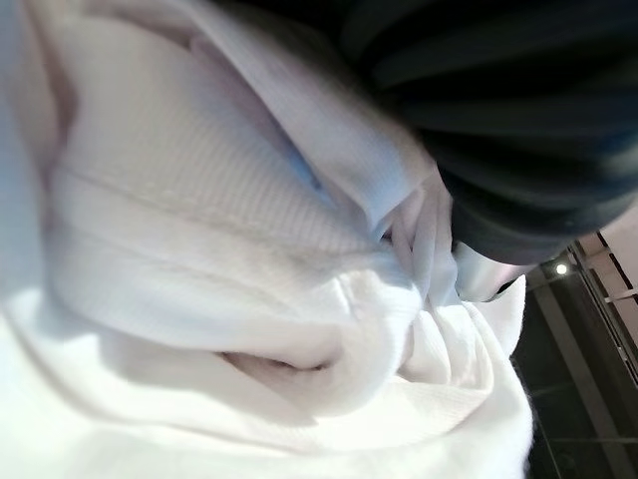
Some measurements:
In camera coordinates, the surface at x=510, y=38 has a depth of 4 centimetres.
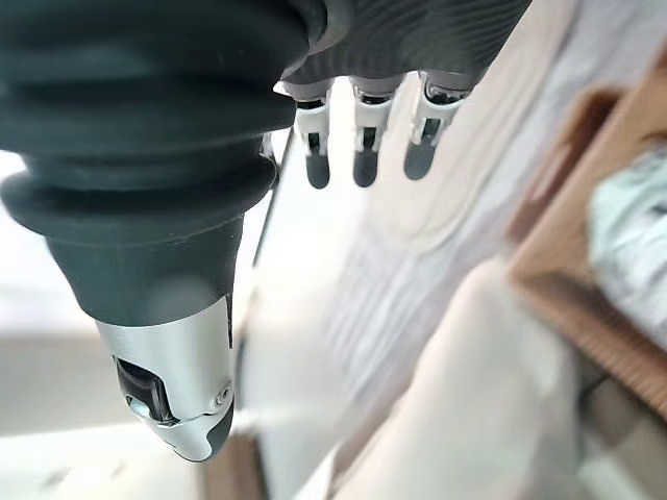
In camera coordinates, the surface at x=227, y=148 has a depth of 6 centimetres.
